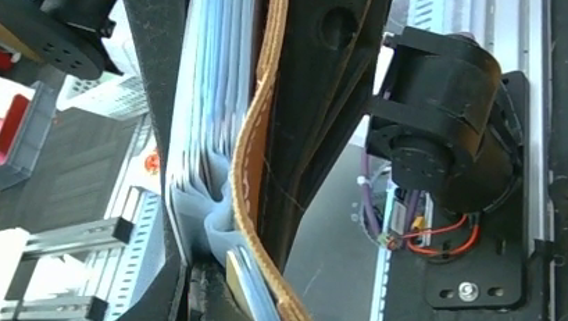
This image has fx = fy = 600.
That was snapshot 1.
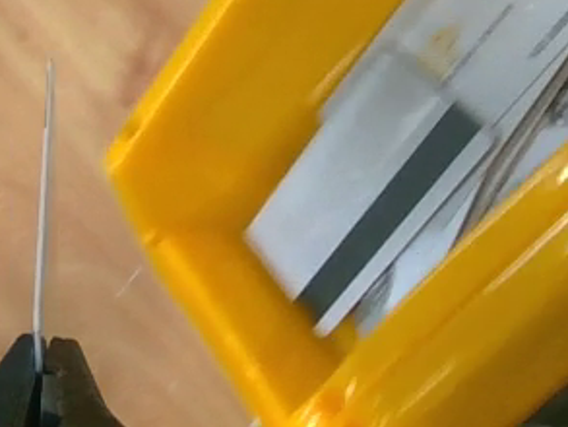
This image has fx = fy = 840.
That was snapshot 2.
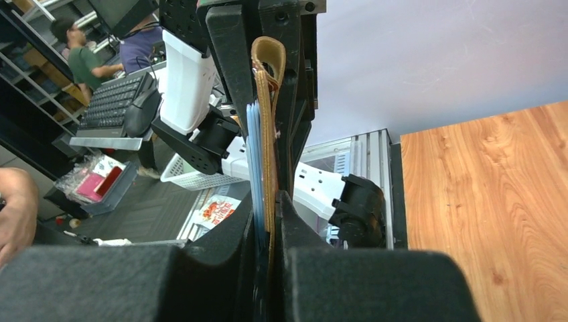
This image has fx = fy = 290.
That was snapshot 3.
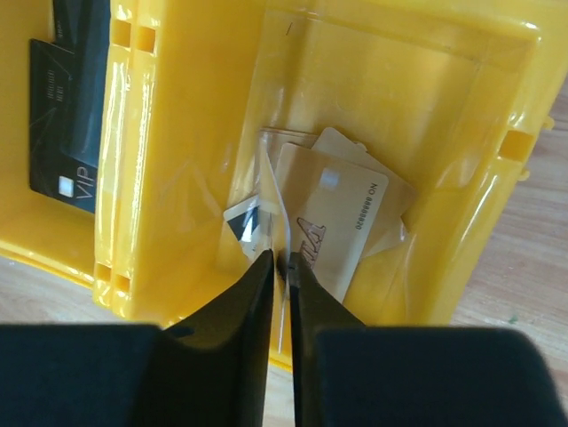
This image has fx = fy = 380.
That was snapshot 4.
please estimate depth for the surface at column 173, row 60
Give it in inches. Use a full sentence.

From the lens, the surface at column 173, row 60 is about 4.8in away.

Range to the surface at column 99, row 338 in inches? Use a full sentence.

From where the picture was taken, the surface at column 99, row 338 is about 1.3in away.

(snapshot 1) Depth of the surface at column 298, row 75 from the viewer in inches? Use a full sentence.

The distance between the camera and the surface at column 298, row 75 comes out to 5.3in.

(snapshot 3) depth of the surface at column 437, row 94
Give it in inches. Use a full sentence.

The distance between the lens and the surface at column 437, row 94 is 24.5in.

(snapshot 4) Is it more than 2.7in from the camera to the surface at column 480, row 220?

yes

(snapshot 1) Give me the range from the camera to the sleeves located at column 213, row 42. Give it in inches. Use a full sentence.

The camera is separated from the sleeves located at column 213, row 42 by 4.9in.

